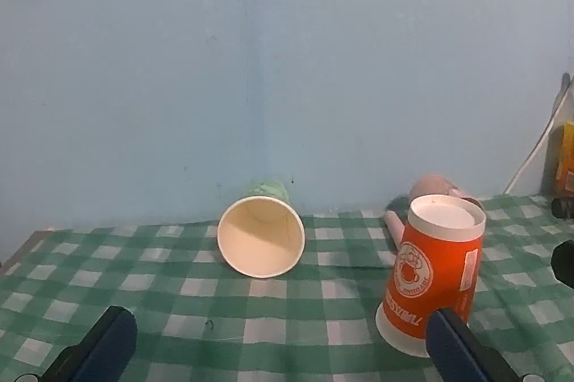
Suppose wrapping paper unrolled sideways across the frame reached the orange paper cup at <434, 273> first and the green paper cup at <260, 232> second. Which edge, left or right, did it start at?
right
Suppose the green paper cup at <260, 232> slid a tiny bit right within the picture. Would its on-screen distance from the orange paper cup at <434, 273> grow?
no
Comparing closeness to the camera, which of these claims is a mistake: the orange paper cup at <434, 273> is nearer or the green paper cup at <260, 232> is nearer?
the green paper cup is nearer
